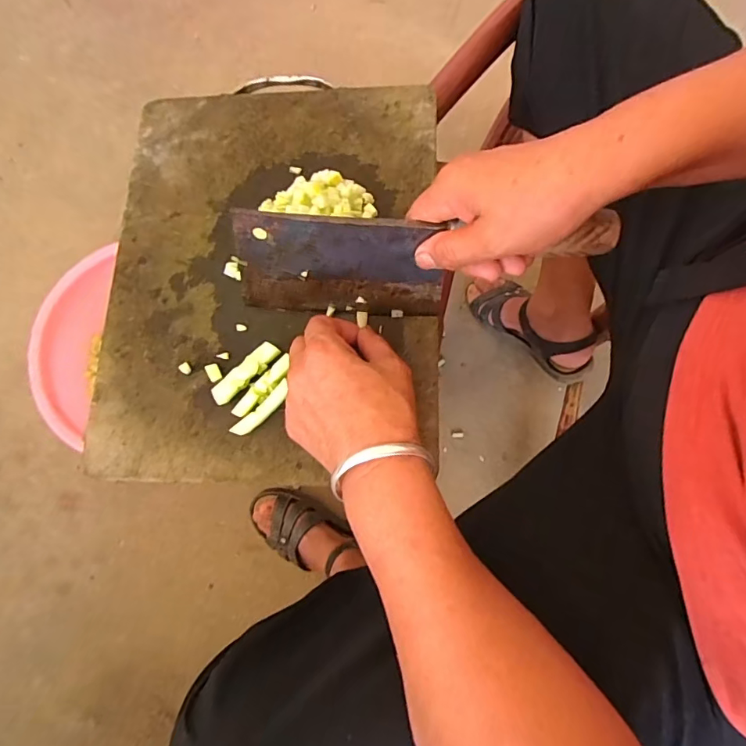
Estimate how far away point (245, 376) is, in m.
0.364
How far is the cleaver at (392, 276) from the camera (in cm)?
34.7
